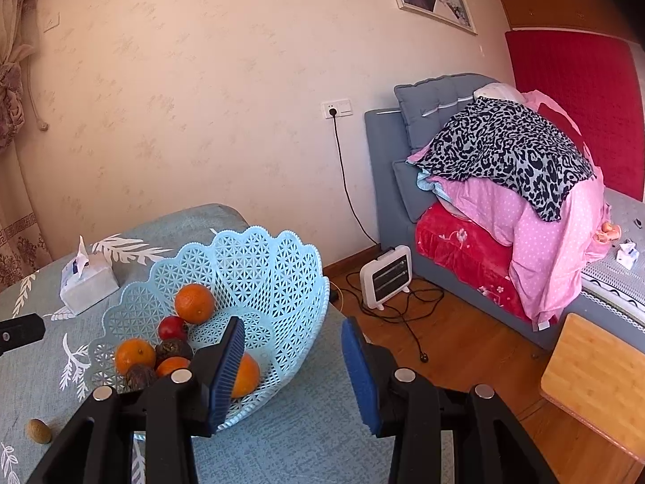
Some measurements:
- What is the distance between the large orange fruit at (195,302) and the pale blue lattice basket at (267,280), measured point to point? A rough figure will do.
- 7 centimetres
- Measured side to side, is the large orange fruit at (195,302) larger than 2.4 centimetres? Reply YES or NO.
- YES
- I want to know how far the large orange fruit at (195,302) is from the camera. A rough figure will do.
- 24 centimetres
